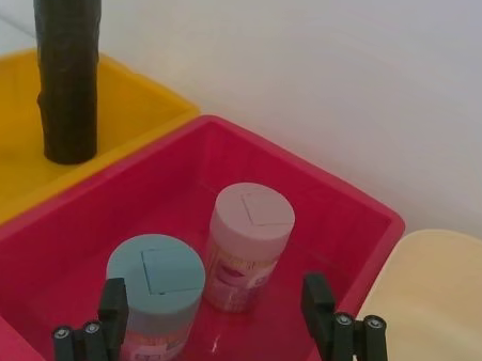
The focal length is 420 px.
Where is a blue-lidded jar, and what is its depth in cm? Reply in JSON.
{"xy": [154, 294], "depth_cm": 19.5}
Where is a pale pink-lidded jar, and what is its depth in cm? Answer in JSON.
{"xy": [251, 241], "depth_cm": 23.7}
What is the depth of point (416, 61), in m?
0.295
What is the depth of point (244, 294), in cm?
26.9
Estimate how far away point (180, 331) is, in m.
0.207
